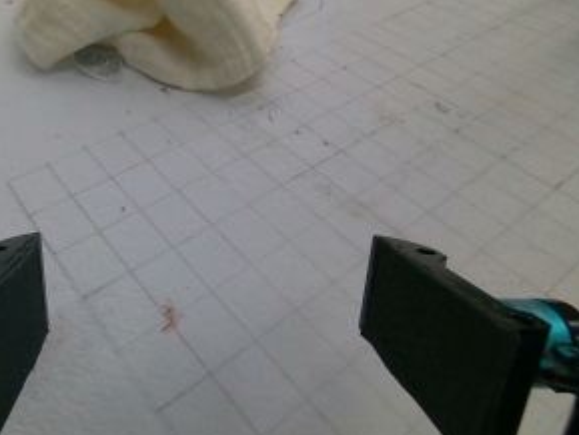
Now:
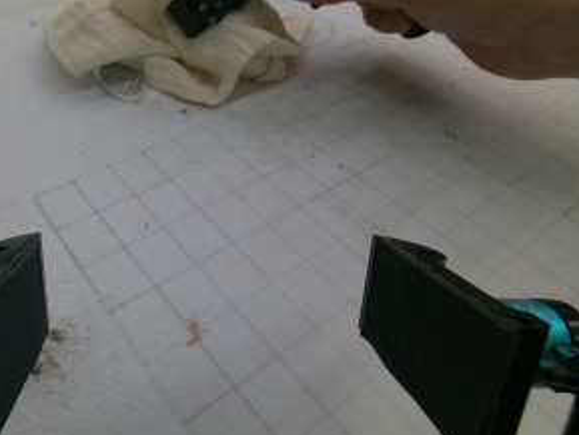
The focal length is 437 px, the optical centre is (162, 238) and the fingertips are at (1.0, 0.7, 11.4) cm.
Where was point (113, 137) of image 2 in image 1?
[89, 118]
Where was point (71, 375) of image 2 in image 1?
[41, 365]
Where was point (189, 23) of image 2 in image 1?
out of view
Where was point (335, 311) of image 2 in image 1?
[316, 293]
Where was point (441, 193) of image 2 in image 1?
[429, 168]
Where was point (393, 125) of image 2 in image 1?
[381, 99]
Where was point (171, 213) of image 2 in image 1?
[148, 195]
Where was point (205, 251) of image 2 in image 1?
[182, 234]
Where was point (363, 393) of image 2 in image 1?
[343, 377]
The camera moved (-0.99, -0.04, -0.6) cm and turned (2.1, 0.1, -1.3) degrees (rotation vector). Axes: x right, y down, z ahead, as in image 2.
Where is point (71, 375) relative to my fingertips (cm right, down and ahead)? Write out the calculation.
Same point in image 1: (41, 365)
Lens distortion: small
With the camera's turn undone = (41, 365) rotated by (-2.1, -0.1, 1.3) degrees = (36, 380)
Disparity in x = 36 - 71 = -35 px
Pixels from centre = 36 - 162 = -126 px
Depth = (focal length × move right - pixels from centre × move ahead) / disparity = (437 × (-0.99) - (-126) × (-0.6)) / (-35) = (-432.63 - 75.6) / (-35) = -508.23 / (-35) = 14.5 cm
Right of the camera = (x - centre x) × depth / focal length = (71 - 162) × 14.5 / 437 = -3.0 cm
Down from the camera = (y - centre y) × depth / focal length = (375 - 238) × 14.5 / 437 = 4.5 cm
Offset = (right, down, depth) - fingertips = (-3.0, 4.5, 14.5) - (1.0, 0.7, 11.4) = (-4.0, 3.8, 3.1) cm
Is that point where the fingertips would close? no
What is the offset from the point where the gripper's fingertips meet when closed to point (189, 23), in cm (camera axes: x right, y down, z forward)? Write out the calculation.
Same point in image 1: out of view, so can't triangulate
Depth by eye ≈ 23.8 cm
Right of the camera = (x - centre x) × depth / focal length = (189 - 162) × 23.8 / 437 = 1.5 cm
Down from the camera = (y - centre y) × depth / focal length = (23 - 238) × 23.8 / 437 = -11.7 cm
Offset = (right, down, depth) - fingertips = (1.5, -11.7, 23.8) - (1.0, 0.7, 11.4) = (0.5, -12.4, 12.4) cm
Is that point where the fingertips would close? no
